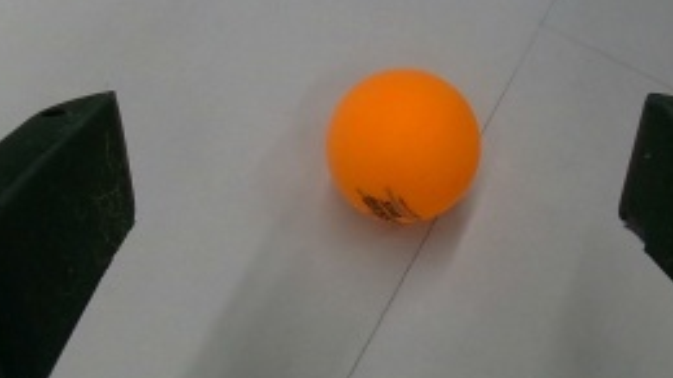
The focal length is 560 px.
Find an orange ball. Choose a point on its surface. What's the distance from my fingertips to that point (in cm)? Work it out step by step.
Where the fingertips would meet: at (366, 144), depth ≈ 10.8 cm
Orange ball: at (405, 143), depth ≈ 13.1 cm
Forward = object depth - fingertip depth = 13.1 - 10.8 = 2.3 cm
Right of the fingertips ≈ 1.0 cm
Down from the fingertips ≈ -0.1 cm
Distance = sqrt(forward^2 + right^2 + down^2) = sqrt(2.3^2 + 1.0^2 + (-0.1)^2) = 2.5 cm
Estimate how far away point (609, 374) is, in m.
0.147
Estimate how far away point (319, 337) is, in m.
0.147
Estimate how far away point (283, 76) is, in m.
0.179
